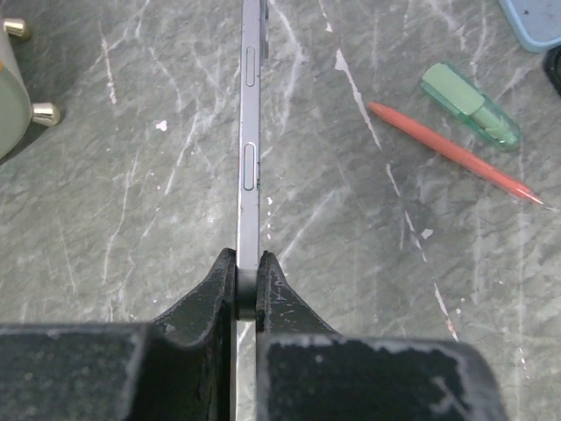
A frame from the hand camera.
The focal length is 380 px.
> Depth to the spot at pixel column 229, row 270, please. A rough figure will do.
Maybe 12 centimetres.
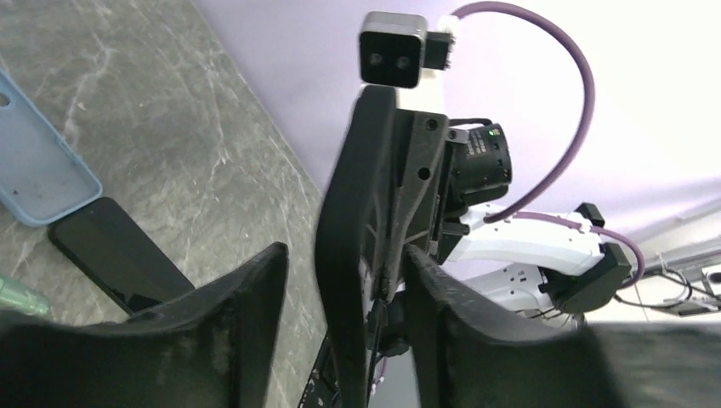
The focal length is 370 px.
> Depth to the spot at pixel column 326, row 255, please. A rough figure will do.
Maybe 8 centimetres.
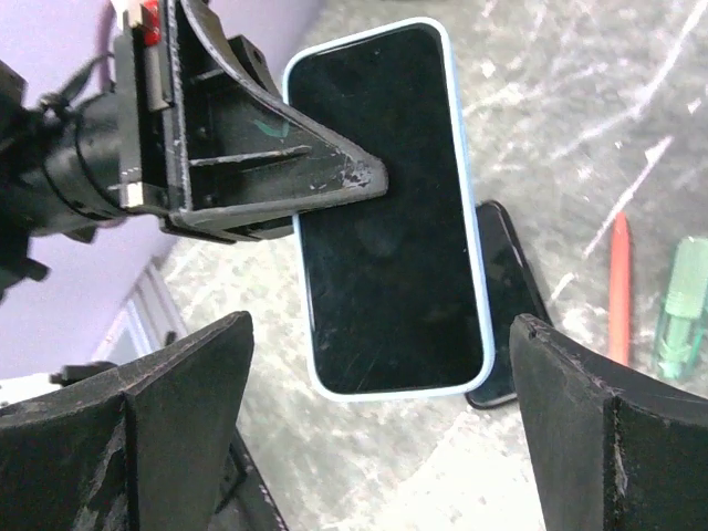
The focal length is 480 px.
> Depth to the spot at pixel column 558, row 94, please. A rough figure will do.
Maybe 37 centimetres.
